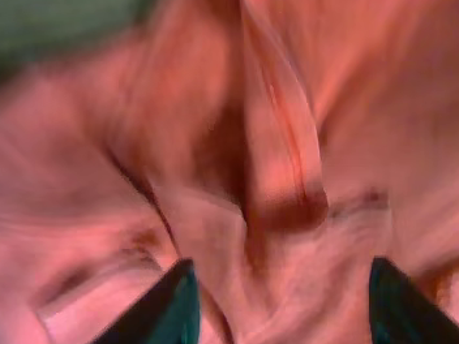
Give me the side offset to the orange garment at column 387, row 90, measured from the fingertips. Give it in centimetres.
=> right 5
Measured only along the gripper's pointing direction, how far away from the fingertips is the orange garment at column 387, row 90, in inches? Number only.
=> 5
